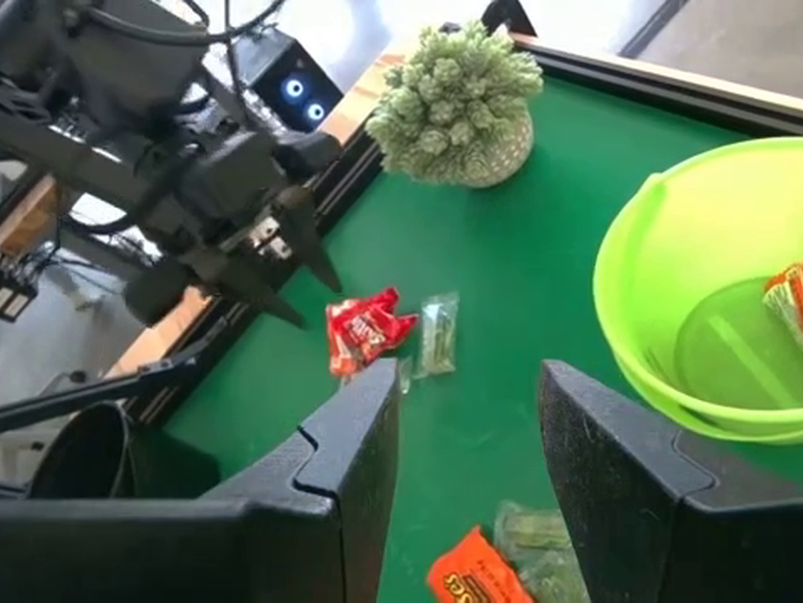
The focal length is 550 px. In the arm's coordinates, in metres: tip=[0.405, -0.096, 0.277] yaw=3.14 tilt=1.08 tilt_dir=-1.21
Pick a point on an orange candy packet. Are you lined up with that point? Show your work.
Orange candy packet: at (798, 295)
Where the gripper would land if lowered straight down: (725, 571)
Error right in the image ≈ 0.085 m
Error up in the image ≈ 0.135 m
Image right, in the arm's axes = (cos(yaw), sin(yaw)) = (cos(3.14), sin(3.14)) = (-1.000, 0.002)
Image up, in the arm's axes = (-sin(yaw), cos(yaw)) = (-0.002, -1.000)
Move = error right × image right + error up × image up = 0.085 × (-1.000, 0.002) + 0.135 × (-0.002, -1.000) = (-0.085, -0.135) m
New position = tip + move = (0.405, -0.096) + (-0.085, -0.135) = (0.320, -0.231) m
Distance to move = √((-0.085)² + (-0.135)²) = 0.160 m
Lined up (within 0.02 m)? 0.160 ≥ 0.02, so no
